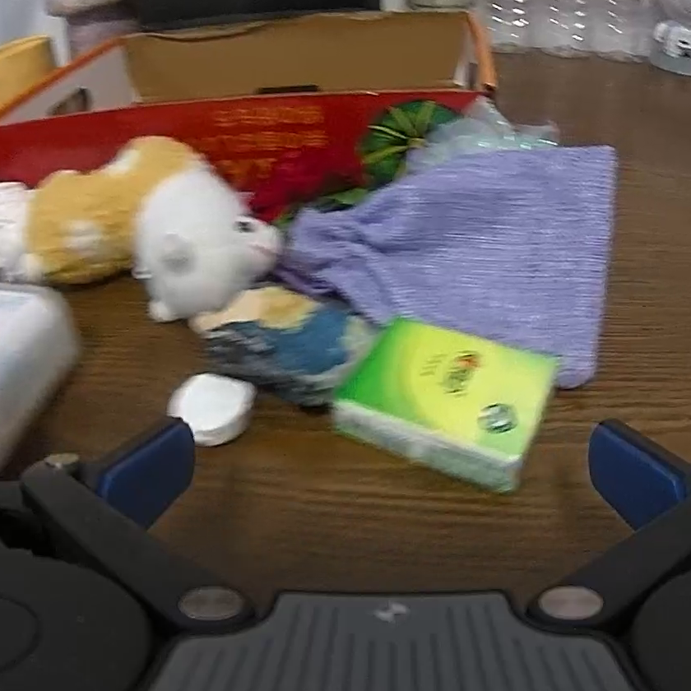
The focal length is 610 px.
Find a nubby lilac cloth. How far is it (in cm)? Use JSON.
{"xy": [495, 244], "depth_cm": 25.2}
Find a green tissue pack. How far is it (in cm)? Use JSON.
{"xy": [449, 400], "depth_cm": 19.8}
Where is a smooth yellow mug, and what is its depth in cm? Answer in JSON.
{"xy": [6, 70], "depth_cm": 53.4}
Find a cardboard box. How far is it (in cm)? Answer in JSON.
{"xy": [271, 114], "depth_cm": 30.9}
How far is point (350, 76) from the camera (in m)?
0.516
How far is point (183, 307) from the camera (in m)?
0.253
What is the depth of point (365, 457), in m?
0.204
